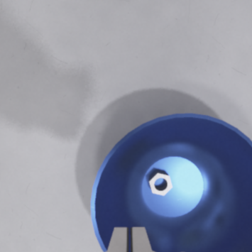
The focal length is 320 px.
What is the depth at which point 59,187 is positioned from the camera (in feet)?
1.001

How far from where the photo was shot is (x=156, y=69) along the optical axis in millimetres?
296

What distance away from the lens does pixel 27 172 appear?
0.993 ft

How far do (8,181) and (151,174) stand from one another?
0.441 feet

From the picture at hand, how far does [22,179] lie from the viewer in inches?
11.94

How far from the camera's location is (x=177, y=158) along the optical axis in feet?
0.991

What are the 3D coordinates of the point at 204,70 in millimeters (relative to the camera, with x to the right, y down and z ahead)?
(73, -52, 298)

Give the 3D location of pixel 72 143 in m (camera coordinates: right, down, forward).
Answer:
(-0.050, 0.017, 0.301)

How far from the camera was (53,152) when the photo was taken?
11.87 inches

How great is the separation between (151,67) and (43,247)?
200mm

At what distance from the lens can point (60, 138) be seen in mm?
300

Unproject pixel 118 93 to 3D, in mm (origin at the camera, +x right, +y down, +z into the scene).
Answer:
(-6, -30, 297)

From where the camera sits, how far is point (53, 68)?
0.962 ft

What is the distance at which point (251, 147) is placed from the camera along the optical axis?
9.90 inches
